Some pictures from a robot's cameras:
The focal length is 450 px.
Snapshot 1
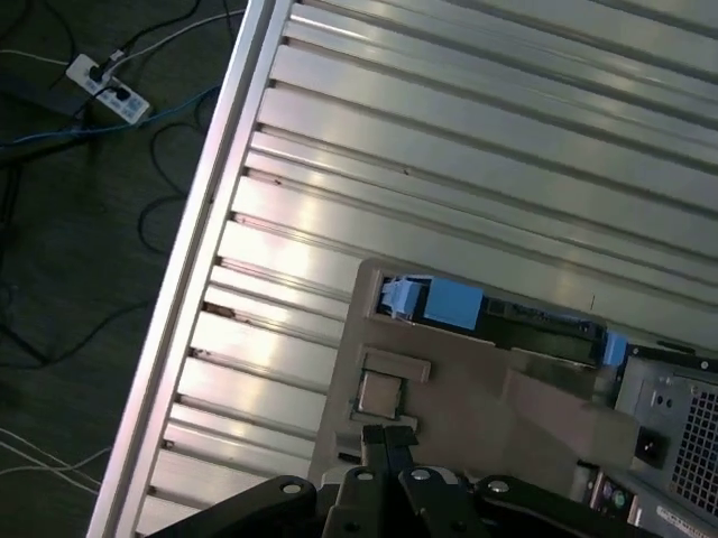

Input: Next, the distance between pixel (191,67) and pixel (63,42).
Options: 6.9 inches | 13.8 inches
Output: 13.8 inches
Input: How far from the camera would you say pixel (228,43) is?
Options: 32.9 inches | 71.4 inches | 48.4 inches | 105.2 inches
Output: 48.4 inches
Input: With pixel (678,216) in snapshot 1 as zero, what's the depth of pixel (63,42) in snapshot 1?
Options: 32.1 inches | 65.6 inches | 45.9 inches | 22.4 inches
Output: 32.1 inches
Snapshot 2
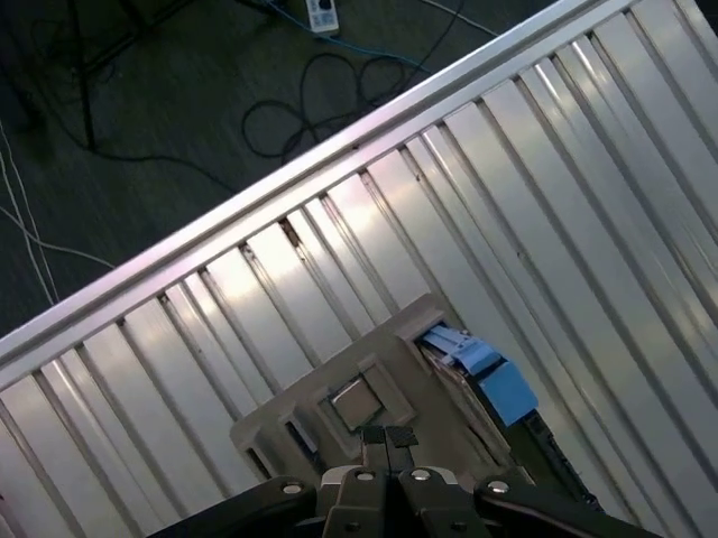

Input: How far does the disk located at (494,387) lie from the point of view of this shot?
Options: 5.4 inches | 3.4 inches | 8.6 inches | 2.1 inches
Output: 8.6 inches
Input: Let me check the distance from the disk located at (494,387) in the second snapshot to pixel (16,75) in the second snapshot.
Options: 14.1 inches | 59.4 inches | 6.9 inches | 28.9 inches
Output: 59.4 inches
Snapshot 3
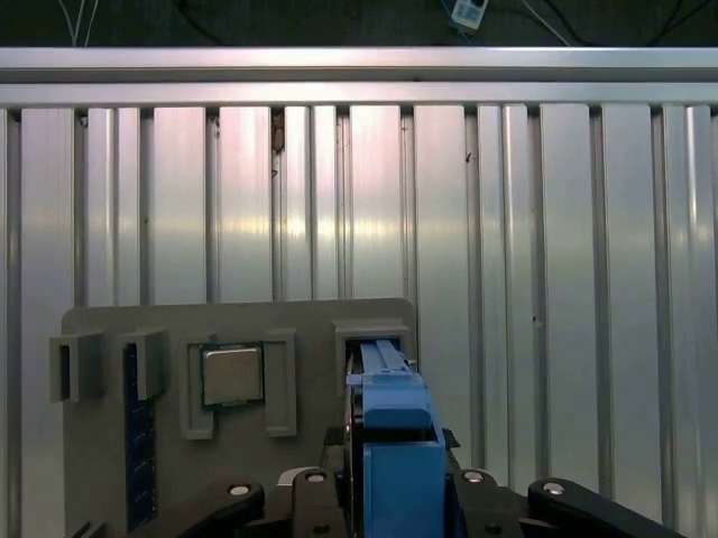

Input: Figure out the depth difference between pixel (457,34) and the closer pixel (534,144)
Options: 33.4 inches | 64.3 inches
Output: 33.4 inches
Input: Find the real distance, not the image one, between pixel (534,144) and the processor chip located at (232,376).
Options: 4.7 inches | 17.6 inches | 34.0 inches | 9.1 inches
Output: 9.1 inches
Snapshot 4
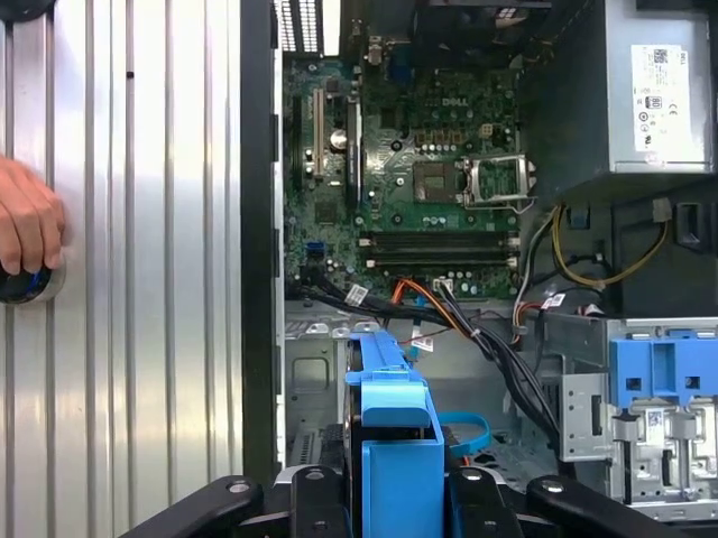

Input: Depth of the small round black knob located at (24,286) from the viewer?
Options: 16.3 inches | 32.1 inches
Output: 16.3 inches
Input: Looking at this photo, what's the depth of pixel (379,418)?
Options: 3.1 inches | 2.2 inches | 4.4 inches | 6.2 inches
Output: 4.4 inches
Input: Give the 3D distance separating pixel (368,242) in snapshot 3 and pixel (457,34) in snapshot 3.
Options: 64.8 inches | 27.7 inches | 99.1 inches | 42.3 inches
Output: 42.3 inches
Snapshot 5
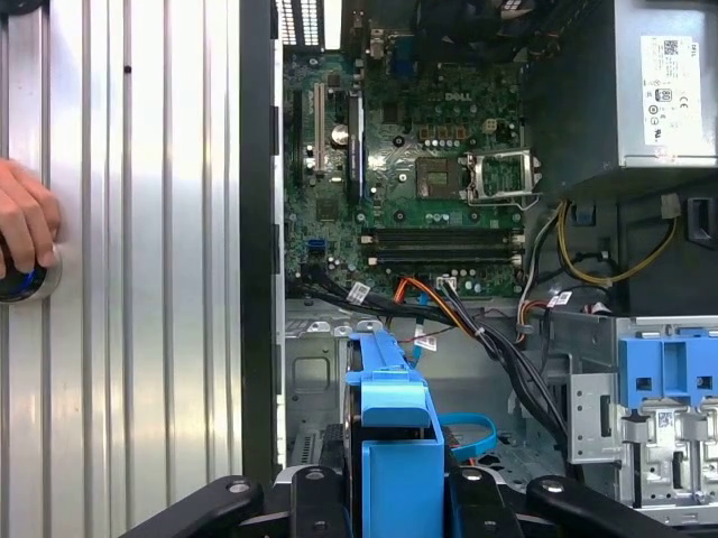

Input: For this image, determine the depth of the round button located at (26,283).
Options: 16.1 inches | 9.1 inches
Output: 16.1 inches
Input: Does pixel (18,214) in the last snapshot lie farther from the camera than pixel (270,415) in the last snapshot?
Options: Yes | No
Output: Yes
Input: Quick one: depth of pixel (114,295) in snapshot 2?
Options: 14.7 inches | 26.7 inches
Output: 14.7 inches
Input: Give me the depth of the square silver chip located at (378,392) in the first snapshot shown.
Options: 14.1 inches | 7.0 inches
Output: 14.1 inches
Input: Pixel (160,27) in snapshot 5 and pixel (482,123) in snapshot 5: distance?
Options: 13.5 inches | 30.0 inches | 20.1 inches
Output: 13.5 inches
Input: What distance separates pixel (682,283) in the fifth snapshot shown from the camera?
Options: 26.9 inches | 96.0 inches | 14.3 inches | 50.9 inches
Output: 14.3 inches
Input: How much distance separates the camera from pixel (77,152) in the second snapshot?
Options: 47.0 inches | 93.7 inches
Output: 47.0 inches
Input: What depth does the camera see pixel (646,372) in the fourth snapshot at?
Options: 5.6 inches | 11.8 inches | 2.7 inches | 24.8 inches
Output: 11.8 inches
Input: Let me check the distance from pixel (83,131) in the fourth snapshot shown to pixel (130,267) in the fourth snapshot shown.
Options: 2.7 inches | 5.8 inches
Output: 5.8 inches
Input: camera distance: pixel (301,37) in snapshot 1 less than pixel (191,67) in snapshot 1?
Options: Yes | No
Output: Yes
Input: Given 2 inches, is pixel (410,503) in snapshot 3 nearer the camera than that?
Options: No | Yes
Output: No
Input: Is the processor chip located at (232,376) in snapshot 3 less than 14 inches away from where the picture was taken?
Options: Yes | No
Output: Yes
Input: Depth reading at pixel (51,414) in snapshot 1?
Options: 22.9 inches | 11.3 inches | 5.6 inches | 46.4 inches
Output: 46.4 inches
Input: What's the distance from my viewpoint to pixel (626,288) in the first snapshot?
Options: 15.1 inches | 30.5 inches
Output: 15.1 inches
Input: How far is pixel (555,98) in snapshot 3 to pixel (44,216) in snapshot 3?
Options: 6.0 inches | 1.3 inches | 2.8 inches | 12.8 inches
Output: 12.8 inches
